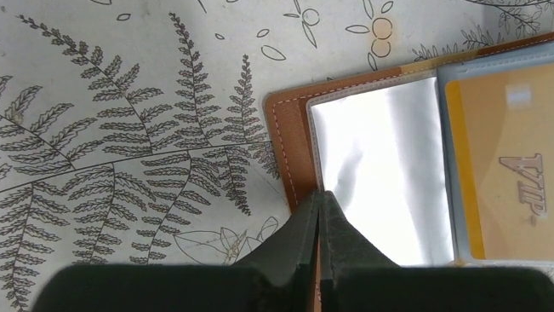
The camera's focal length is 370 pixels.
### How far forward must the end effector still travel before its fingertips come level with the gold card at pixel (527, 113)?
around 1.8 cm

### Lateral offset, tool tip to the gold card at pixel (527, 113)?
right: 7.8 cm

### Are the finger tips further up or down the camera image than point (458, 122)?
down

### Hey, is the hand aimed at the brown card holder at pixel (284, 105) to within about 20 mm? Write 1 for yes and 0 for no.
0

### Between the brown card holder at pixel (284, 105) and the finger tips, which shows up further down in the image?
the finger tips

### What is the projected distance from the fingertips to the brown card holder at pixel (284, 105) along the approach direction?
around 2.3 cm

